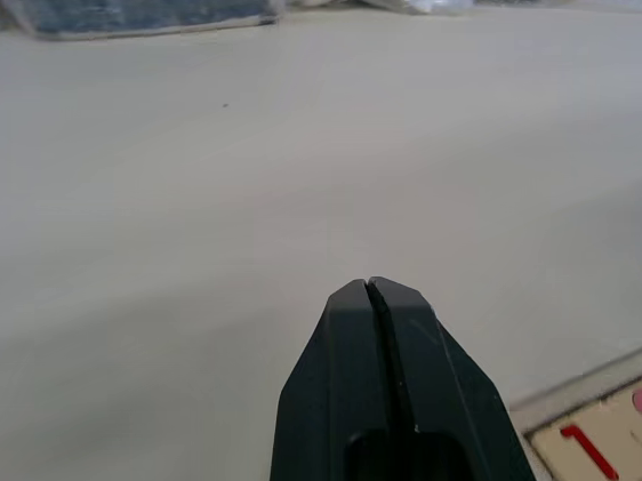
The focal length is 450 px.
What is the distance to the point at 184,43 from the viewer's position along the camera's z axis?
0.404 metres

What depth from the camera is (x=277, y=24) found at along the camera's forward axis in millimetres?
459

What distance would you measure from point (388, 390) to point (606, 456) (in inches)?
5.12

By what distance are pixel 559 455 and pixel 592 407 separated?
26mm

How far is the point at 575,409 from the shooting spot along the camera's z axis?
162 mm

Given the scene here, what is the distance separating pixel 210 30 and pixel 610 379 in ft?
1.394

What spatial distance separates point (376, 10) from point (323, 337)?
21.10 inches

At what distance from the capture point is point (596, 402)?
6.48 inches

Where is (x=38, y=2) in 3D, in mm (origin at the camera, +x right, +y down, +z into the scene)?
(-229, -192, 367)

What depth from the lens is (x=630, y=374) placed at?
175mm

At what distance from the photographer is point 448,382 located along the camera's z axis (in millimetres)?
63

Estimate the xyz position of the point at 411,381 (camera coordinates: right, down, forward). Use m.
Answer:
(0.013, 0.020, 0.063)

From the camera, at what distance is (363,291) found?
8.6cm

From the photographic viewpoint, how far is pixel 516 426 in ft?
0.509

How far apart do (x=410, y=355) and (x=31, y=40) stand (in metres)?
0.447

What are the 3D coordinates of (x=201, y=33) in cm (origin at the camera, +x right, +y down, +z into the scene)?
(-11.2, -19.4, 42.4)

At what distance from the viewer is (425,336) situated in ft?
0.230
